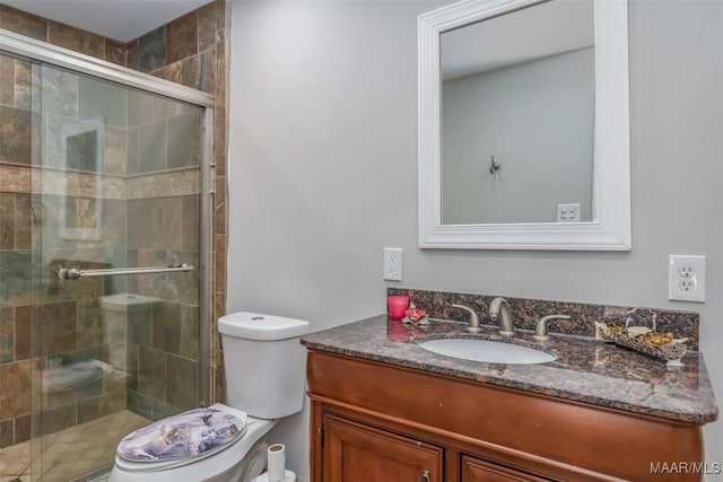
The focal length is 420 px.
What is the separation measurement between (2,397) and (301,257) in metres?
1.65

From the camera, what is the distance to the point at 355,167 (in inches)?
65.9

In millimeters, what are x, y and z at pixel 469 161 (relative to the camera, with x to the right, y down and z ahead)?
(367, -269, 1428)

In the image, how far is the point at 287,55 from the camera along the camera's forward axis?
1.90m

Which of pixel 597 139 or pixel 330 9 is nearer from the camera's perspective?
pixel 597 139

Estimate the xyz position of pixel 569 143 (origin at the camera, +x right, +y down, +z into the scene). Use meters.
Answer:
(0.62, -0.29, 1.25)

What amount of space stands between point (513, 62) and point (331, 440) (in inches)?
50.2

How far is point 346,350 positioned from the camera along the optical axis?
3.50ft

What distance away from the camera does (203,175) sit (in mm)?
2146

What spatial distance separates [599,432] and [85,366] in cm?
213

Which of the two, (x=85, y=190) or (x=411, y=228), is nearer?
(x=411, y=228)

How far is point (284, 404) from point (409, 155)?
3.59ft

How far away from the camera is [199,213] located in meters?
2.14

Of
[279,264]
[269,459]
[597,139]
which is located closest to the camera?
[597,139]

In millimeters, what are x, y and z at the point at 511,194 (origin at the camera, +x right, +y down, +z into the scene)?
(482, -149, 1349)

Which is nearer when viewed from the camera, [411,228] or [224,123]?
[411,228]

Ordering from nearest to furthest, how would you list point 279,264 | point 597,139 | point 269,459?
1. point 597,139
2. point 269,459
3. point 279,264

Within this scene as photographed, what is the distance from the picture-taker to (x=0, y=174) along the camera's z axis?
6.40ft

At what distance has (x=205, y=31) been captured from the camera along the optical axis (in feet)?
7.14

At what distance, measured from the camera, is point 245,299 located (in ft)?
6.68

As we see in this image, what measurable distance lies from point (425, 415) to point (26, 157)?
2.07 meters

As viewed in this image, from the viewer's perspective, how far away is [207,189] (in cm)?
215

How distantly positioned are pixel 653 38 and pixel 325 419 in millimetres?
1348
